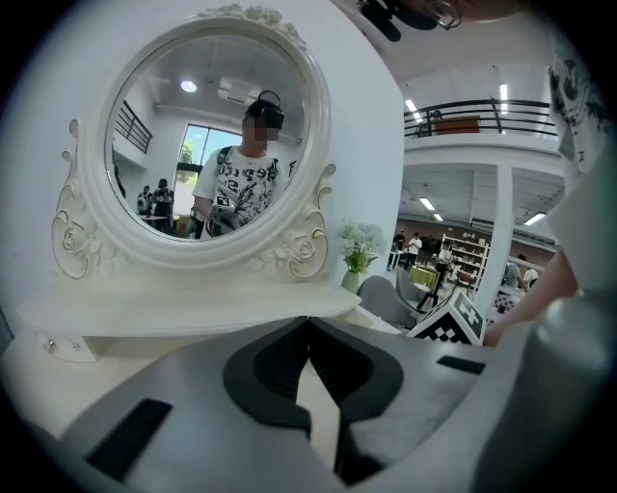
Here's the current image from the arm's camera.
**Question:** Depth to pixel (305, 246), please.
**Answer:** 34.4 cm.

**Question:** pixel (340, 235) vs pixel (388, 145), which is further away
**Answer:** Pixel (388, 145).

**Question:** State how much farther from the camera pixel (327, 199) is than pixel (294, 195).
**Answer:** 8.6 cm.

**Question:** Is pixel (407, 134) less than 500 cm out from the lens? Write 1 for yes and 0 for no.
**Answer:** 1

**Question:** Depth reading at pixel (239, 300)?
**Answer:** 26.6 cm.

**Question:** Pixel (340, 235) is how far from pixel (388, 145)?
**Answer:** 57.1 cm.

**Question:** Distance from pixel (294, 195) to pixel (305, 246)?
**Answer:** 12.0 cm.

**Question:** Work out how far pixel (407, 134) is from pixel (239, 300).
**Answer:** 388.2 cm.

